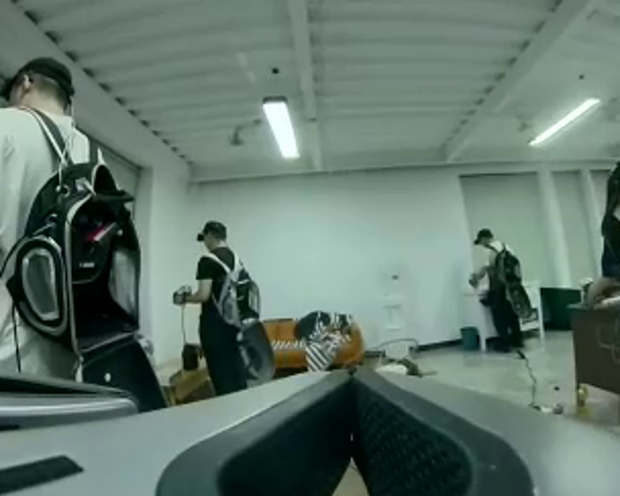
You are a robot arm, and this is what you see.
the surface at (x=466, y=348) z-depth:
3.72 metres
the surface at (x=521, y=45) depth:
1.91 metres
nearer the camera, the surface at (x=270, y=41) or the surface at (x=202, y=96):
the surface at (x=270, y=41)
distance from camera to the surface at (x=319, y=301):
4.18 metres
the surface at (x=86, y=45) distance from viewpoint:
1.82 metres
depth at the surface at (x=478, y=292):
3.63 metres
